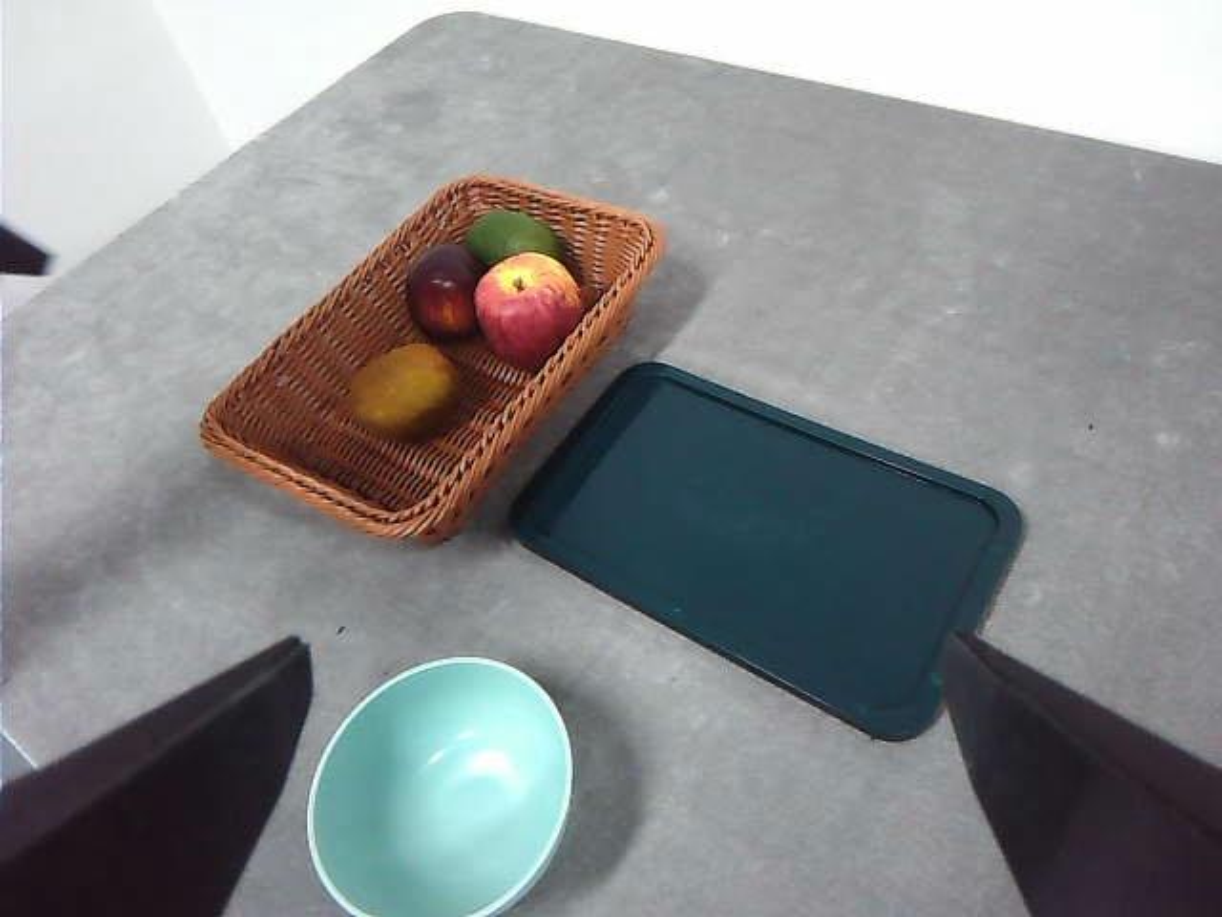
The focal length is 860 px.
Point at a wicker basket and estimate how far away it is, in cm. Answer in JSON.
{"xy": [281, 421], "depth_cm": 57.5}
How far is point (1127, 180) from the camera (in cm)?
64.5
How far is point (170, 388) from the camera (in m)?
0.65
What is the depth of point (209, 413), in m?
0.54
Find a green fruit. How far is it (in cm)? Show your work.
Position in the image: (503, 234)
Edge pixels: (466, 239), (552, 233)
Span in pixels = √((552 − 466)² + (239 − 233)²) = 86 px
Physical span ≈ 6.3 cm
Depth = focal length × physical span ÷ span in pixels = 860 × 6.3 ÷ 86 = 63.0 cm
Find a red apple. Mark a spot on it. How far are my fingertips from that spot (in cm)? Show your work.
Where the fingertips would meet: pixel (633, 662), depth ≈ 12.3 cm
Red apple: pixel (527, 300), depth ≈ 54.8 cm
Ahead = object depth − fingertip depth = 54.8 − 12.3 = 42.5 cm
Right of the fingertips ≈ -6.4 cm
Down from the fingertips ≈ -12.8 cm
Straight-line distance = √(ahead² + right² + down²) = √(42.5² + (-6.4)² + (-12.8)²) = 44.8 cm
